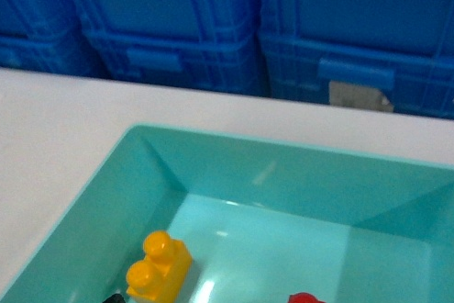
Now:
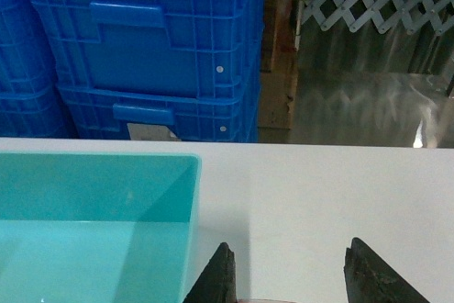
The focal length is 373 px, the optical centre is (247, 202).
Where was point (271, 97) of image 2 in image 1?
out of view
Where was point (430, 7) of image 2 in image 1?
out of view
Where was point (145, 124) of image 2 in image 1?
[352, 84]
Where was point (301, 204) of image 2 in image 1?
out of view
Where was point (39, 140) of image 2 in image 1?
[237, 100]
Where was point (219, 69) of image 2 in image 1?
out of view
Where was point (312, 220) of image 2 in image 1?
out of view
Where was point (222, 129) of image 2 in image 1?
out of view
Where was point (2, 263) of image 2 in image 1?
[209, 252]
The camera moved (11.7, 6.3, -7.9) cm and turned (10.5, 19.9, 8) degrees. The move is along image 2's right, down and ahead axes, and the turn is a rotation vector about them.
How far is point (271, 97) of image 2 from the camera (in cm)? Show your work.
In image 1: out of view, so can't triangulate
Estimated depth: about 101.7 cm
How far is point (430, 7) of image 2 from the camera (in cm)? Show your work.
In image 1: out of view, so can't triangulate
Estimated depth: about 127.9 cm
